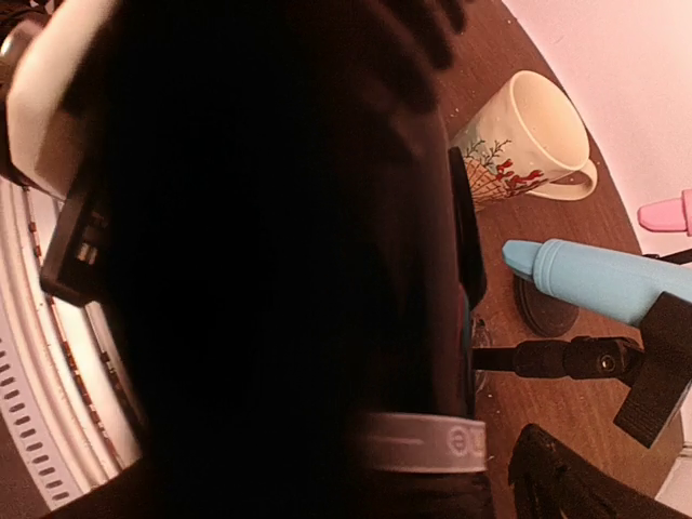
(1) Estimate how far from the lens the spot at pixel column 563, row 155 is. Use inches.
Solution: Roughly 10.8 inches.
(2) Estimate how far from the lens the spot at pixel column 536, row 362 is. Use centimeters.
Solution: Looks like 19.6 centimeters.
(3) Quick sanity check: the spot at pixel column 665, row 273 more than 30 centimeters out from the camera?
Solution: nope
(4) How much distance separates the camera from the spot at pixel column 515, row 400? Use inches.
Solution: Roughly 13.4 inches.
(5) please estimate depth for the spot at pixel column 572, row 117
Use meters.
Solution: The camera is 0.268 meters from the spot at pixel column 572, row 117.
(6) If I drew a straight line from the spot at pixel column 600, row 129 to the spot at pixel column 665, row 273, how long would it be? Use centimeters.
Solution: Somewhere around 55.3 centimeters.
